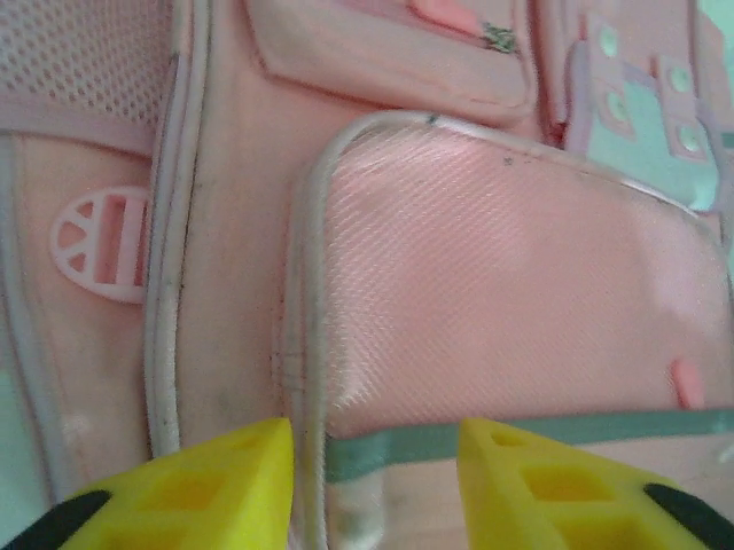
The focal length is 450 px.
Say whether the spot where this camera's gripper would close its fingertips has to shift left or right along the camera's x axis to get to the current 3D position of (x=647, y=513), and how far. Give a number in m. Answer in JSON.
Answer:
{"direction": "right", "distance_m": 0.034}

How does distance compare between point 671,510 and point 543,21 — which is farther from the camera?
point 543,21

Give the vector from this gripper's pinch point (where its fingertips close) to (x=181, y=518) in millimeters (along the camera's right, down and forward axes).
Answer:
(-26, -2, -35)

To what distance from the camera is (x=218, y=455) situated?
0.244 ft

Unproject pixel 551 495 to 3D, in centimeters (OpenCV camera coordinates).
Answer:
(3.0, 3.6, 7.2)

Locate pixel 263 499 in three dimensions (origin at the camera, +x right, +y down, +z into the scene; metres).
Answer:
(-0.017, 0.036, 0.071)

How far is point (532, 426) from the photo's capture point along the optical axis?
150 mm

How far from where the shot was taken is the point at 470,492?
0.084m

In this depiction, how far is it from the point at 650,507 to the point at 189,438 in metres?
0.097

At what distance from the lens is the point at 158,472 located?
7.0 centimetres

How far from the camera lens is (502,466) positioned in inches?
2.74

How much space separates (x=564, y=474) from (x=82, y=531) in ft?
0.225

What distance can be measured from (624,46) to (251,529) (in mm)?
245

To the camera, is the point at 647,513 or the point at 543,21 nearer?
the point at 647,513

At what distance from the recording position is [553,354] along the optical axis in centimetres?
15.8

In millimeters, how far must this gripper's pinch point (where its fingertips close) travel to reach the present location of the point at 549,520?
43

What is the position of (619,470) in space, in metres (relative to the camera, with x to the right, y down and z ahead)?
(0.039, 0.030, 0.068)

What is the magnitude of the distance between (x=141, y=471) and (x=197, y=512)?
17mm

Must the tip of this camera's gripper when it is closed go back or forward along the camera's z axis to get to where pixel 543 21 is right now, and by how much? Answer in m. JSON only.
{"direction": "forward", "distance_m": 0.095}

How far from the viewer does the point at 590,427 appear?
165mm

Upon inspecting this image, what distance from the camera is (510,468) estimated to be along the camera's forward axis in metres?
0.069

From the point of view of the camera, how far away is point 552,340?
15.7 cm
